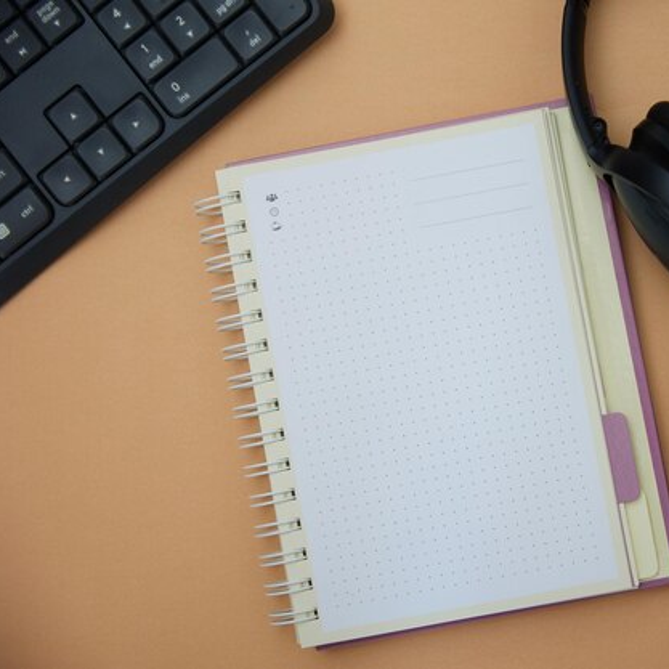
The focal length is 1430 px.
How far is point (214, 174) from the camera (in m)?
0.644
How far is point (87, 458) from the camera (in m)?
0.649
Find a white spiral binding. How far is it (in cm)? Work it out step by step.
Position in the image: (260, 406)
Opposite edges: (222, 194), (295, 624)
Apparent size = sqrt((295 - 222)^2 + (624 - 194)^2) = 436 px
True size ≈ 19.4 cm
Depth = focal length * true size / apparent size = 1430 * 19.4 / 436 = 63.6 cm
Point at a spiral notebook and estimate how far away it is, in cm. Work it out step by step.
Position in the image: (438, 379)
Opposite edges: (376, 138), (501, 610)
Apparent size = sqrt((501 - 376)^2 + (610 - 138)^2) = 488 px
True size ≈ 21.5 cm
Depth = focal length * true size / apparent size = 1430 * 21.5 / 488 = 63.0 cm
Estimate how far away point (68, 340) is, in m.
0.649
